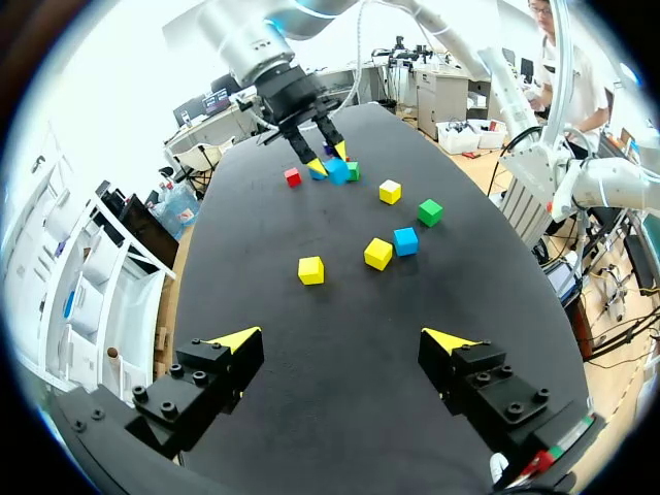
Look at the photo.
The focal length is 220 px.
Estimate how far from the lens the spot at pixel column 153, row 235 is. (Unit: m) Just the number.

1.323

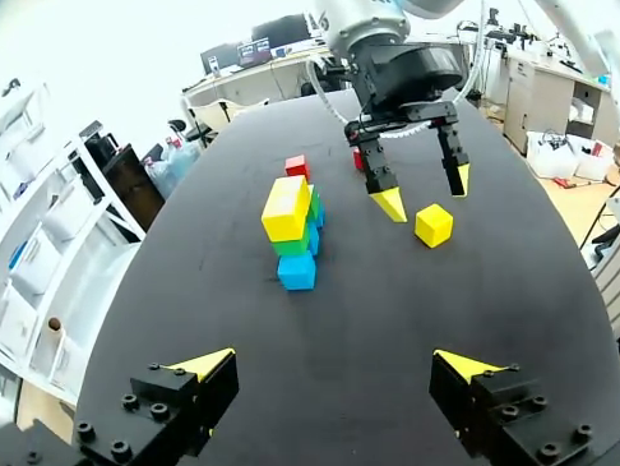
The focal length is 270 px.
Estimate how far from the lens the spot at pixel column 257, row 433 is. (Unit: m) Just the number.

0.180

